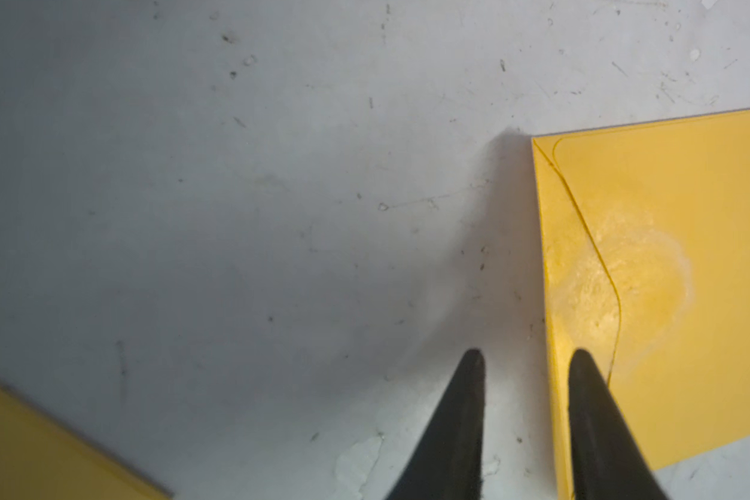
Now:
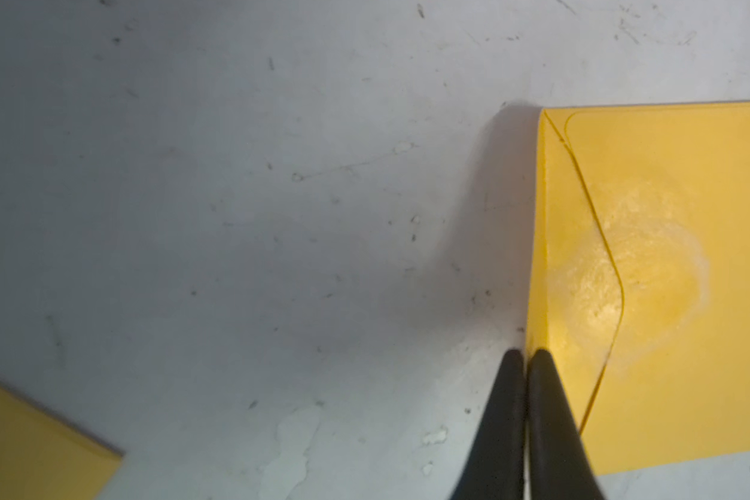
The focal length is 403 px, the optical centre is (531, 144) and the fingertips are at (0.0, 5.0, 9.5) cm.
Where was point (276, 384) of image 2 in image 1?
[339, 414]
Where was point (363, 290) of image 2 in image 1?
[432, 317]
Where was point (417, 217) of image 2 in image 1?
[487, 247]
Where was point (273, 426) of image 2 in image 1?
[331, 461]
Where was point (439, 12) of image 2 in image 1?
[517, 67]
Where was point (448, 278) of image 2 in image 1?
[510, 306]
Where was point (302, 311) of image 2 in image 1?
[372, 338]
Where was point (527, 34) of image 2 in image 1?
[588, 90]
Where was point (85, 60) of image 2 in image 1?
[200, 90]
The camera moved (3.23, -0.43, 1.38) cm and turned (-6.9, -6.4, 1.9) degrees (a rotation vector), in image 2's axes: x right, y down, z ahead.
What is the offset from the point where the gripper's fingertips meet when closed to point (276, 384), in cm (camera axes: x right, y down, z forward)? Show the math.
In image 1: (339, 414)
Lens distortion: small
Without the rotation = (339, 414) rotated by (6.9, 6.4, -1.9) degrees = (410, 344)
Shift in x = 410 − 276 = 134 px
Pixels from centre = 410 − 531 = -121 px
Depth = (focal length × move right − pixels from centre × move ahead) / shift = (403 × 3.23 − (-121) × 1.38) / 134 = (1301.69 − (-166.98)) / 134 = 1468.67 / 134 = 11.0 cm
Right of the camera ≈ -7.0 cm
Down from the camera ≈ 6.1 cm
Offset = (right, down, depth) − fingertips = (-7.0, 6.1, 11.0) − (0.0, 5.0, 9.5) = (-7.0, 1.1, 1.5) cm
Would closing now pinch that exact spot? no
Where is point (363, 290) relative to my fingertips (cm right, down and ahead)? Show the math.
In image 1: (432, 317)
Lens distortion: small
Without the rotation = (432, 317) rotated by (6.9, 6.4, -1.9) degrees = (486, 262)
Shift in x = 486 − 363 = 123 px
Pixels from centre = 486 − 531 = -45 px
Depth = (focal length × move right − pixels from centre × move ahead) / shift = (403 × 3.23 − (-45) × 1.38) / 123 = (1301.69 − (-62.1)) / 123 = 1363.79 / 123 = 11.1 cm
Right of the camera ≈ -4.6 cm
Down from the camera ≈ 3.8 cm
Offset = (right, down, depth) − fingertips = (-4.6, 3.8, 11.1) − (0.0, 5.0, 9.5) = (-4.6, -1.2, 1.6) cm
Would closing now pinch that exact spot? no
